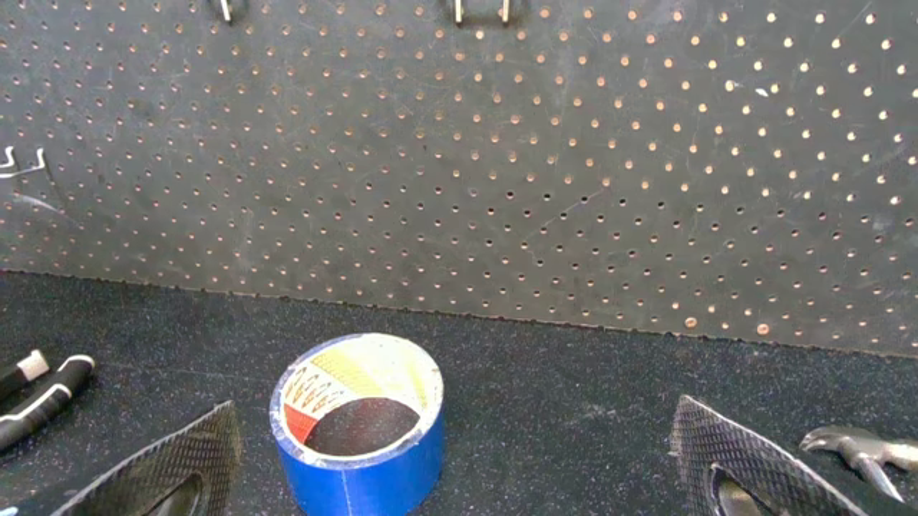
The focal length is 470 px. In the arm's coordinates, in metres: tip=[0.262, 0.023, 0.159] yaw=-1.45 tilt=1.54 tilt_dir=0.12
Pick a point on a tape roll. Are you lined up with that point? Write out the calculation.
Tape roll: pixel (362, 470)
Where the gripper would land, going straight down: below the picture
Offset right in the picture ≈ -0.041 m
Offset up in the picture ≈ 0.060 m
Picture right, in the arm's axes = (cos(yaw), sin(yaw)) = (cos(-1.45), sin(-1.45)) = (0.121, -0.993)
Picture up, in the arm's axes = (-sin(yaw), cos(yaw)) = (0.993, 0.121)
Move = offset right × picture right + offset up × picture up = -0.041 × (0.121, -0.993) + 0.060 × (0.993, 0.121) = (0.055, 0.048) m
Target = tip + move = (0.262, 0.023) + (0.055, 0.048) = (0.317, 0.071) m
Length of the move = √(0.055² + 0.048²) = 0.073 m
Lined up (within 0.02 m)? 0.073 ≥ 0.02, so no
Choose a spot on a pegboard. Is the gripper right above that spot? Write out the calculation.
Pegboard: pixel (600, 164)
Where the gripper would land, going straight down: below the picture
Offset right in the picture ≈ 0.092 m
Offset up in the picture ≈ 0.236 m
Picture right, in the arm's axes = (cos(yaw), sin(yaw)) = (cos(-1.45), sin(-1.45)) = (0.121, -0.993)
Picture up, in the arm's axes = (-sin(yaw), cos(yaw)) = (0.993, 0.121)
Move = offset right × picture right + offset up × picture up = 0.092 × (0.121, -0.993) + 0.236 × (0.993, 0.121) = (0.245, -0.063) m
Target = tip + move = (0.262, 0.023) + (0.245, -0.063) = (0.507, -0.040) m
Length of the move = √(0.245² + (-0.063)²) = 0.253 m
Lined up (within 0.02 m)? 0.253 ≥ 0.02, so no
